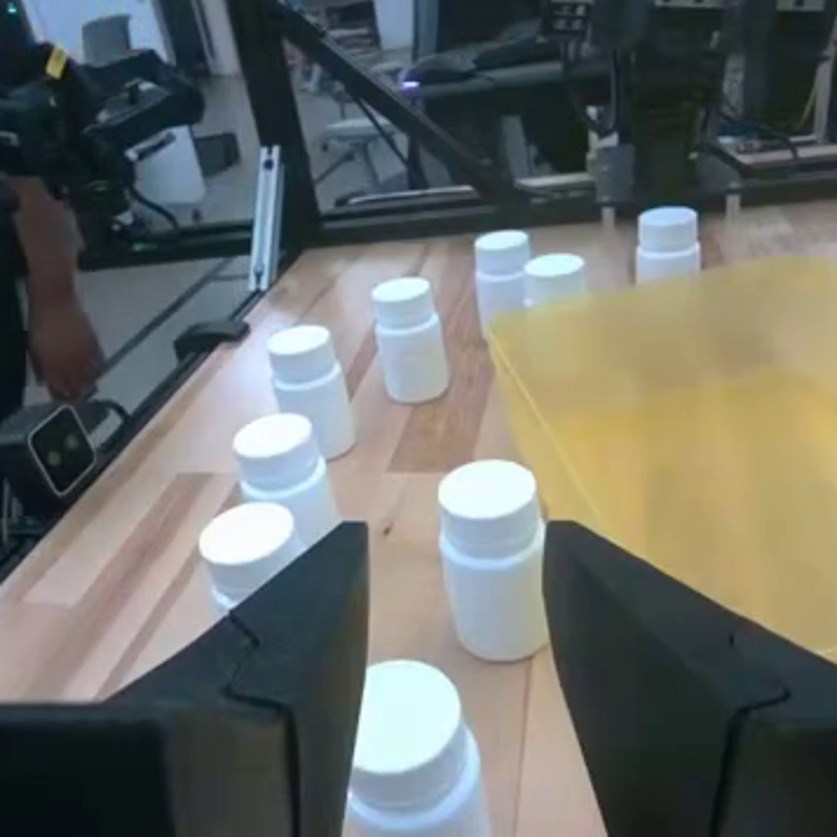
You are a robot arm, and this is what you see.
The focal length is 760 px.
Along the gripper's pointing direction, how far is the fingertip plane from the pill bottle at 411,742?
5.3 cm.
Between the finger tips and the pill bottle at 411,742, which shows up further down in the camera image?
The pill bottle at 411,742.
